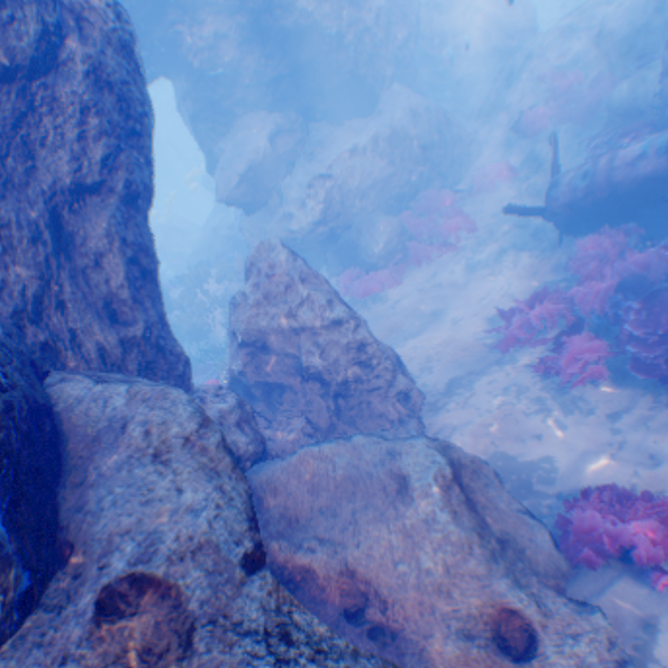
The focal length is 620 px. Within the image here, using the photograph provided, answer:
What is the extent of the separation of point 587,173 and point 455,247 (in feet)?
16.0

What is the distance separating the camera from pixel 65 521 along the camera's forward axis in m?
4.81

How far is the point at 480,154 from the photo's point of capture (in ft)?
74.5

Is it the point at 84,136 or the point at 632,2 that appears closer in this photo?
the point at 84,136

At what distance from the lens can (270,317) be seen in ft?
34.1

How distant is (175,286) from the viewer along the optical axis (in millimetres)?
26417

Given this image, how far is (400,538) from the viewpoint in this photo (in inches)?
263

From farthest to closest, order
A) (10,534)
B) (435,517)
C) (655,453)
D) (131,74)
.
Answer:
(655,453)
(131,74)
(435,517)
(10,534)

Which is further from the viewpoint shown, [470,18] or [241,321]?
[470,18]

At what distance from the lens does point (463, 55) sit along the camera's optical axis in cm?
2783

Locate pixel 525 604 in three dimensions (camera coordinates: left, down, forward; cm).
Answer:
(-188, 270, 608)

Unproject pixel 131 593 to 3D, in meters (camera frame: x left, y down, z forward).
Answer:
(1.37, 1.76, 4.00)

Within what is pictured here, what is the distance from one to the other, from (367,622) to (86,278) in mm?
5092

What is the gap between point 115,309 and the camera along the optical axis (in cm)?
755

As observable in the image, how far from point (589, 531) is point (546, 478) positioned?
183 cm

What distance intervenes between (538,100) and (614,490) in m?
16.4

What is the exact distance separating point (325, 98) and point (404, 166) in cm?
403

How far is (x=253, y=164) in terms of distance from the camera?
64.1 ft

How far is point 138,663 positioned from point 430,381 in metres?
9.47

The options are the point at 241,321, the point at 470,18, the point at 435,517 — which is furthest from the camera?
the point at 470,18

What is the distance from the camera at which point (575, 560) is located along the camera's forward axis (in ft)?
24.2

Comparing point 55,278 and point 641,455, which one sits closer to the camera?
point 55,278

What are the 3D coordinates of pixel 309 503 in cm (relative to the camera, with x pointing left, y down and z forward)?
(33, 221, 784)
